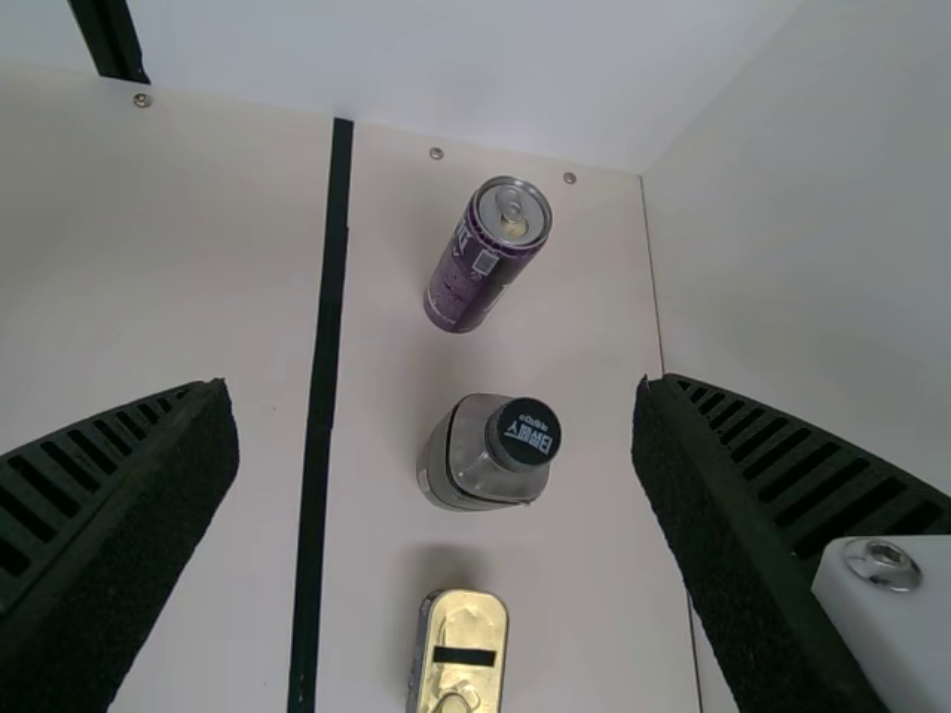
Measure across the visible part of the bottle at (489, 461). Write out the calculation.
Real size ≈ 7.0 cm
Edges: (489, 394), (489, 508)
Apparent size = 508 - 394 = 114 px
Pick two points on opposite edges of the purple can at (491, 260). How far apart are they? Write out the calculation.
Real size ≈ 5.0 cm
Edges: (455, 231), (513, 278)
Apparent size = √((513 - 455)² + (278 - 231)²) = 75 px
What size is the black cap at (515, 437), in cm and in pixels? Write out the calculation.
Real size ≈ 4.1 cm
Edges: (491, 450), (556, 417)
Apparent size = √((556 - 491)² + (450 - 417)²) = 73 px
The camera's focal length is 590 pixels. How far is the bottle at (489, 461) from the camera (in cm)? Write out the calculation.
Depth = focal length · real size / apparent size = 590 · 7.0 / 114 = 36.2 cm
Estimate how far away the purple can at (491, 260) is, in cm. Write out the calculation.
Depth = focal length · real size / apparent size = 590 · 5.0 / 75 = 39.3 cm
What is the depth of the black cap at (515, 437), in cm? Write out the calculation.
Depth = focal length · real size / apparent size = 590 · 4.1 / 73 = 33.1 cm
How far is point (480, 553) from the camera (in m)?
0.45
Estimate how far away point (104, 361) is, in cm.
42.0
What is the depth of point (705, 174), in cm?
53.2
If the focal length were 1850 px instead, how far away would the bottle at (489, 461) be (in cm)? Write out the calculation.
Depth = focal length · real size / apparent size = 1850 · 7.0 / 114 = 113.6 cm
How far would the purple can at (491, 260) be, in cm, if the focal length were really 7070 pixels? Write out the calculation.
Depth = focal length · real size / apparent size = 7070 · 5.0 / 75 = 471.3 cm
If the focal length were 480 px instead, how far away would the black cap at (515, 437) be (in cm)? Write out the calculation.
Depth = focal length · real size / apparent size = 480 · 4.1 / 73 = 27.0 cm
